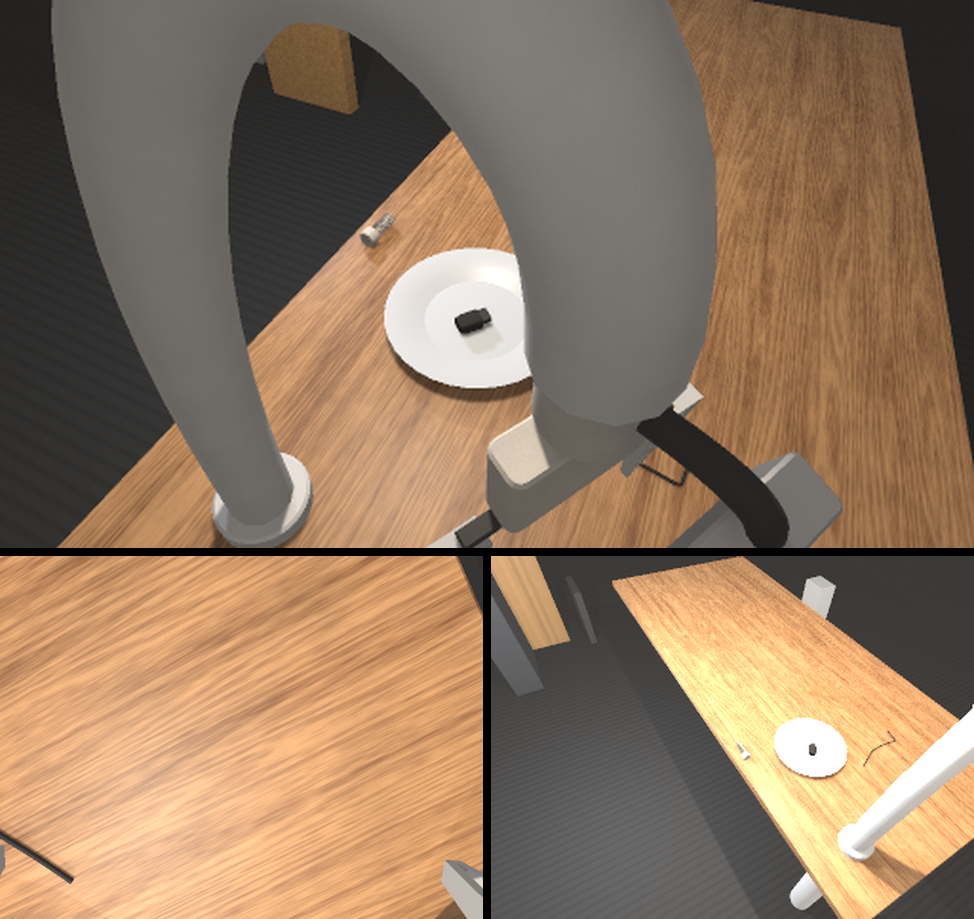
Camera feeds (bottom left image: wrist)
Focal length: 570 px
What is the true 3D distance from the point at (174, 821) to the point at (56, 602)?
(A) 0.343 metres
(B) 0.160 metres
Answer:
(B)
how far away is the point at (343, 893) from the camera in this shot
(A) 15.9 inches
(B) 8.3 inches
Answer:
(A)
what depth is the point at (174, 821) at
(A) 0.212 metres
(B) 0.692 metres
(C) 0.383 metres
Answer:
(C)
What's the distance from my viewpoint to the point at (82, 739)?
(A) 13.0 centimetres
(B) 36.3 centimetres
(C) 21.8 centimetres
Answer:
(B)
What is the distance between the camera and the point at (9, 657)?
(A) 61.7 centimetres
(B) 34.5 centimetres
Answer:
(B)
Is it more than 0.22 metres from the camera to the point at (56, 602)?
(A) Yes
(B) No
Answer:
(A)
